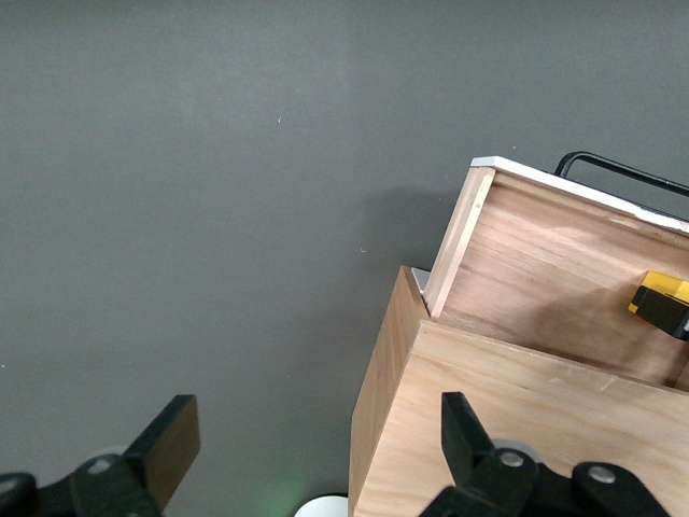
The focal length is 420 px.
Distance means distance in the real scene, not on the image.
pixel 162,126 to pixel 501,148 dist: 44.7 cm.
camera-nearest of pixel 41,249 and the block at pixel 658,298: The block at pixel 658,298.
pixel 600,316 ↔ the block at pixel 658,298 distance: 6.2 cm.
distance from camera to pixel 193,142: 55.3 cm.
lens-to-pixel 501,148 distance: 54.0 cm.
